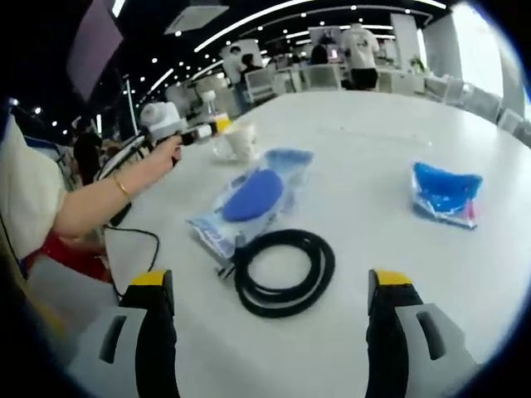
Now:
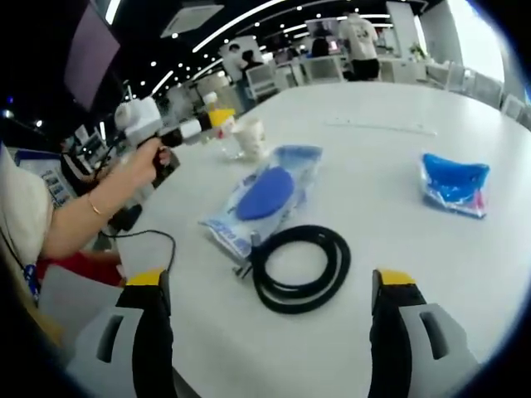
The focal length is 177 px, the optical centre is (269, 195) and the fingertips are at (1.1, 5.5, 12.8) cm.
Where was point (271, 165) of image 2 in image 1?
[261, 168]
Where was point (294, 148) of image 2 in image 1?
[285, 152]
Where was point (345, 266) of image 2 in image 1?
[329, 272]
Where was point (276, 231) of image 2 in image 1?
[261, 233]
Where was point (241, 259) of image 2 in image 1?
[224, 259]
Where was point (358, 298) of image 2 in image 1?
[343, 303]
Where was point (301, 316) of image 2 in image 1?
[282, 320]
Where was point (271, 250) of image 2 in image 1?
[254, 252]
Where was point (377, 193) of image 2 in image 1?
[366, 200]
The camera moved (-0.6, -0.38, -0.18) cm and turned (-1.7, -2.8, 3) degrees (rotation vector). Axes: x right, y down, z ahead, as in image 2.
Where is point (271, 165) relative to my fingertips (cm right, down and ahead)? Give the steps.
Same point in image 1: (261, 168)
Lens distortion: small
Without the rotation = (261, 168) rotated by (1.7, 2.8, -3) degrees = (268, 163)
Shift in x = 268 - 271 = -3 px, too small to triangulate
Depth by eye: about 31.7 cm
Right of the camera: about 0.5 cm
Down from the camera: about -5.5 cm
From the fingertips = (right, down, depth) - fingertips = (0.5, -5.5, 31.7) - (1.1, 5.5, 12.8) = (-0.6, -11.0, 18.9) cm
Between the fingers? no
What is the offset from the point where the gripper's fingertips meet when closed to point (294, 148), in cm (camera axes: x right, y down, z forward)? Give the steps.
Same point in image 1: (285, 152)
Lens distortion: small
Without the rotation = (285, 152) rotated by (1.7, 2.8, -3) degrees = (291, 145)
Shift in x = 291 - 294 = -3 px, too small to triangulate
Depth by eye: about 30.0 cm
Right of the camera: about 4.4 cm
Down from the camera: about -8.2 cm
From the fingertips = (right, down, depth) - fingertips = (4.4, -8.2, 30.0) - (1.1, 5.5, 12.8) = (3.3, -13.7, 17.2) cm
Between the fingers? no
